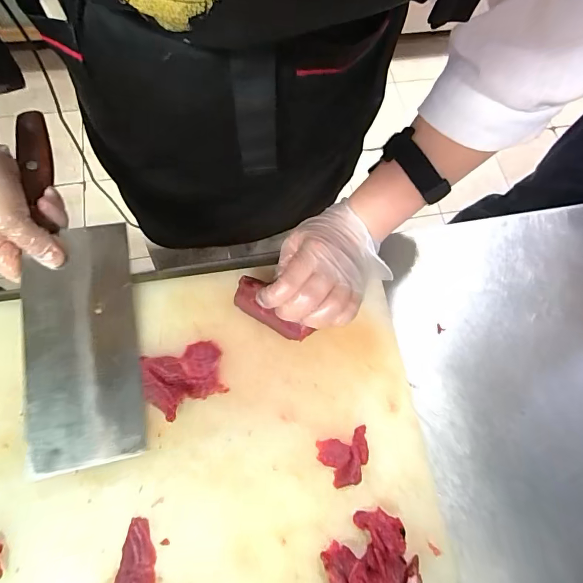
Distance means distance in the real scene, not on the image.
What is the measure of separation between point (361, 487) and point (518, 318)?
254 millimetres

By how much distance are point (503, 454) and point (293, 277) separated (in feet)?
0.947

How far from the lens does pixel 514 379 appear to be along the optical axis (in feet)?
1.376

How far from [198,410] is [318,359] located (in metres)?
0.113

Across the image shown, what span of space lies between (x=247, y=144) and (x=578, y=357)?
0.416m

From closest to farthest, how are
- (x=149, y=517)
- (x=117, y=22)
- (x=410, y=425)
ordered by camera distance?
1. (x=117, y=22)
2. (x=149, y=517)
3. (x=410, y=425)

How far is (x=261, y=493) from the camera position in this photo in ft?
1.097

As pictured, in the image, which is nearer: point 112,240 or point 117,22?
point 117,22

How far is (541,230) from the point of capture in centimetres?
46.5

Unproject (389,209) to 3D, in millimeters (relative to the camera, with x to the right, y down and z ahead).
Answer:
(90, -76, 346)

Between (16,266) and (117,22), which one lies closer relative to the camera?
(117,22)

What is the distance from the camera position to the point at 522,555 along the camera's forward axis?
15.05 inches

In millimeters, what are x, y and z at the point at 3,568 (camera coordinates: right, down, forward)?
(-207, 197, 302)

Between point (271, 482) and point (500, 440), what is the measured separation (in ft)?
0.784

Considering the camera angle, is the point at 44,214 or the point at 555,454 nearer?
the point at 44,214

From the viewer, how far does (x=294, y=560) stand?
0.322m

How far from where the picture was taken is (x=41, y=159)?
354 mm

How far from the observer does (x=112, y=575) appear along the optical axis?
309mm

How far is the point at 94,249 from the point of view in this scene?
1.163 feet

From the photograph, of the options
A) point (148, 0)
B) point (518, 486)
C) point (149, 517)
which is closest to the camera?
point (148, 0)

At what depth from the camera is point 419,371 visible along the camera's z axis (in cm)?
43.2

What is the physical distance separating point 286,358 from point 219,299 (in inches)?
3.28

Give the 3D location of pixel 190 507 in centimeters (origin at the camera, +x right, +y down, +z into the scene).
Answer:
(-8.0, 16.9, 32.7)
